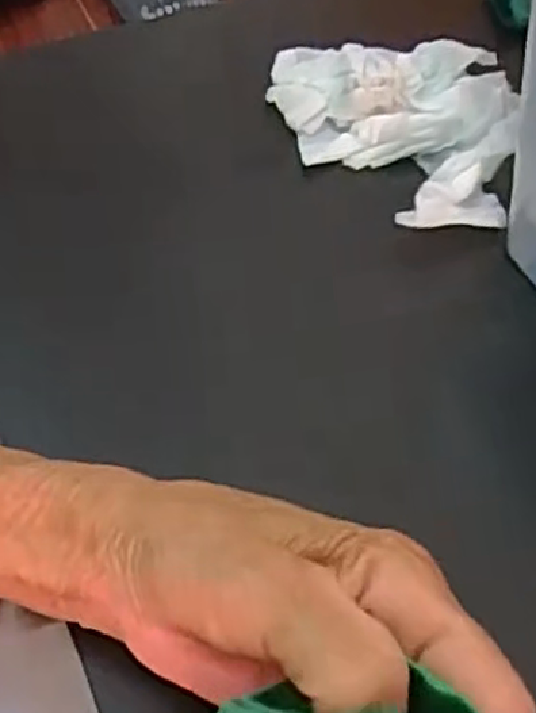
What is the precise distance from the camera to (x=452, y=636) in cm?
21.8

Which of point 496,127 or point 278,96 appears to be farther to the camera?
point 278,96

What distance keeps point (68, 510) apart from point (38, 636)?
89.7 centimetres

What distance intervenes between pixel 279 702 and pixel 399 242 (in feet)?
0.848

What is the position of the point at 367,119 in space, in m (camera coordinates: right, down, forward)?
(0.046, -0.110, 0.435)

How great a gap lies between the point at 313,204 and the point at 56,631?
0.803 metres

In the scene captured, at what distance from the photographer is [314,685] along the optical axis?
19.7 centimetres

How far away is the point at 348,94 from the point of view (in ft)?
1.427

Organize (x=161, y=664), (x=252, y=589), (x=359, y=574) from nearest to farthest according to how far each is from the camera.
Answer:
(x=252, y=589) → (x=359, y=574) → (x=161, y=664)

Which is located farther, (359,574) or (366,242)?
(366,242)

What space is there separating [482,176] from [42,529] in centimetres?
25.6

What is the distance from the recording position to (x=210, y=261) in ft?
1.582

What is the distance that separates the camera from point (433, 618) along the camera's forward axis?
0.721ft

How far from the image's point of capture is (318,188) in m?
0.441

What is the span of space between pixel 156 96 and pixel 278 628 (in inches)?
15.53

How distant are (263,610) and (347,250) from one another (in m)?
0.269

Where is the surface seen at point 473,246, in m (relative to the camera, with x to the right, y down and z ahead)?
(0.089, -0.048, 0.411)

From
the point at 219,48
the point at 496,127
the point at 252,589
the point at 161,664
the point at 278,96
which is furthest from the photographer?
the point at 219,48

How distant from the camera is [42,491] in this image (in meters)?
0.262

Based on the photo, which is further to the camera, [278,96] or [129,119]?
[129,119]

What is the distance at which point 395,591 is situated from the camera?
8.82 inches

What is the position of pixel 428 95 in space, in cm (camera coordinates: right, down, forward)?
(7.5, -12.2, 43.9)

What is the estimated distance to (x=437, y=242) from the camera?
1.373 ft
